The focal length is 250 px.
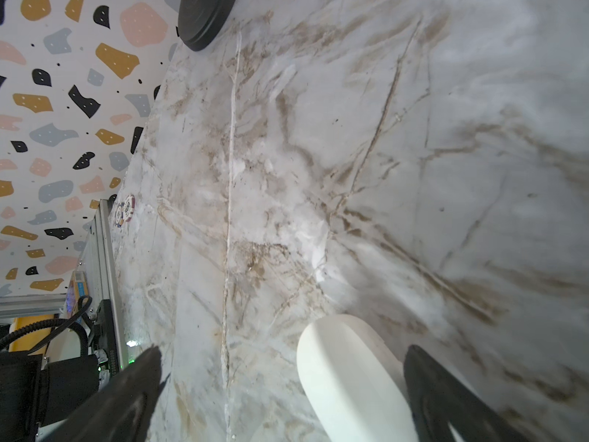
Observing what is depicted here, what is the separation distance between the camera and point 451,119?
0.385ft

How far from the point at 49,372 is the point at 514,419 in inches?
16.94

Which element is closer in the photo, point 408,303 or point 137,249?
point 408,303

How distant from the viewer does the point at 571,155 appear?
0.09 meters

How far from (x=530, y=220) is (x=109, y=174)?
592mm

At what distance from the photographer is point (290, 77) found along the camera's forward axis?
187mm

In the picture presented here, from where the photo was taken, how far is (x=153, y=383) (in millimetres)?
88

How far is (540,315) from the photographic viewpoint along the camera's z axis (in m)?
0.09

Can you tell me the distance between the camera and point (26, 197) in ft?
1.37

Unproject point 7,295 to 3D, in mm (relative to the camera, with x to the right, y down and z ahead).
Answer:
(-627, 151, 507)

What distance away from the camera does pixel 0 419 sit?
9.08 inches

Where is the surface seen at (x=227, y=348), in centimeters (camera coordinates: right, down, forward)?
(-5.3, 9.3, 19.1)

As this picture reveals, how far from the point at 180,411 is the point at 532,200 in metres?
0.28

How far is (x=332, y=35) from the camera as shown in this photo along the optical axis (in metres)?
0.17

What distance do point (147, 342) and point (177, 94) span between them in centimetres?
28.8

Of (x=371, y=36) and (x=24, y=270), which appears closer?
(x=371, y=36)

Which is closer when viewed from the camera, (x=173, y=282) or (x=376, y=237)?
(x=376, y=237)

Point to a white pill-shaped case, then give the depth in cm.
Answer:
[347, 383], 10.5 cm
